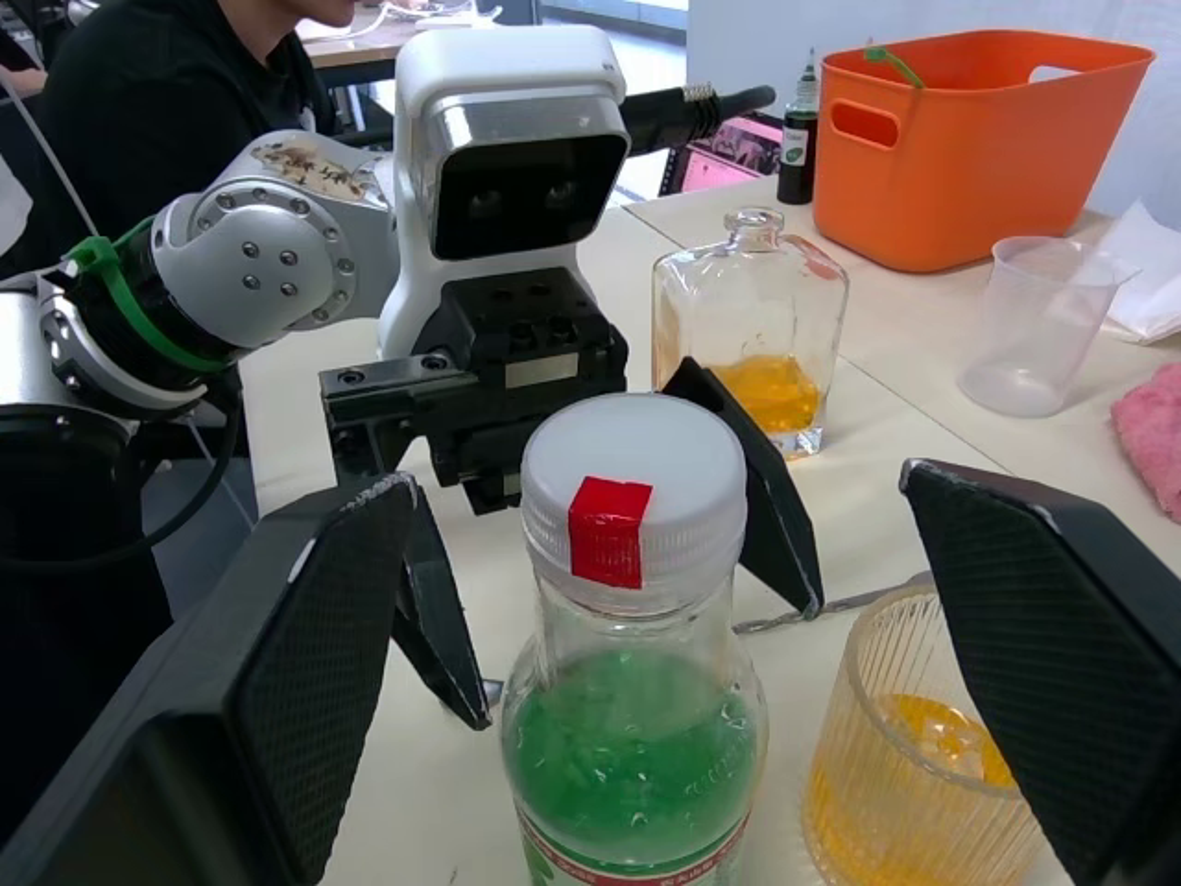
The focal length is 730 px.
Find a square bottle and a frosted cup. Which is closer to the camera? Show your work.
Square bottle: pixel (753, 351), depth ≈ 38.0 cm
Frosted cup: pixel (1025, 323), depth ≈ 42.7 cm
Depths: 38.0 < 42.7
Closer to the camera: square bottle
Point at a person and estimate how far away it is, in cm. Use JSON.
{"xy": [185, 74], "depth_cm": 82.4}
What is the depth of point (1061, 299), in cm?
40.7
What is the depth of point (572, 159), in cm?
14.9
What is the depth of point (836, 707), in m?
0.215
